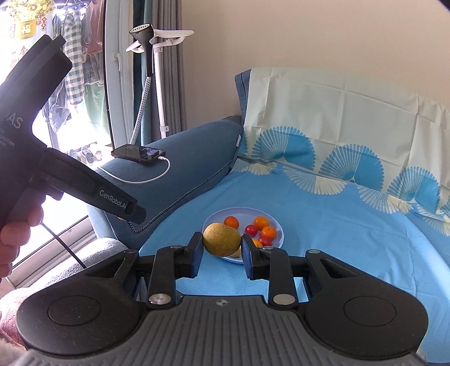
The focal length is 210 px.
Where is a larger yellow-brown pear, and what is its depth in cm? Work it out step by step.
Location: (221, 239)
Endpoints: (215, 255), (226, 225)
Size in the image = √((226 − 215)² + (255 − 225)²) = 32 px
Physical size ≈ 2.0 cm
Distance = focal length × physical size / size in the image = 210 × 2.0 / 32 = 13.1 cm
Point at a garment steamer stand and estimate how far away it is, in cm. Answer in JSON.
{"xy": [144, 33], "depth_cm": 65.0}
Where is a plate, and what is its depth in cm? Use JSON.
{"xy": [246, 215], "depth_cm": 55.9}
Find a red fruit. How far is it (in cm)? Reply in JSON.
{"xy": [263, 240], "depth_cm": 46.3}
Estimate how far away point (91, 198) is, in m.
0.112
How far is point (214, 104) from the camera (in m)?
1.099
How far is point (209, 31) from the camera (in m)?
0.884
